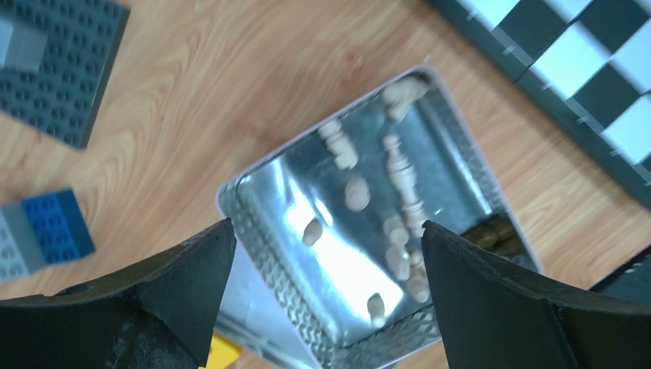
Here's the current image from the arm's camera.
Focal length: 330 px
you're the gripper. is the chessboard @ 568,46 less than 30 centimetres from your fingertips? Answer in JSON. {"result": true}
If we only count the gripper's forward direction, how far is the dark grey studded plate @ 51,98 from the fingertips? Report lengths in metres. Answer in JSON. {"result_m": 0.149}
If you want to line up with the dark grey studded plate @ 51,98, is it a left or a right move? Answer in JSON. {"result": "left"}
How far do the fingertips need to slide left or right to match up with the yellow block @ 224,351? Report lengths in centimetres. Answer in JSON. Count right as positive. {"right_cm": -9.8}
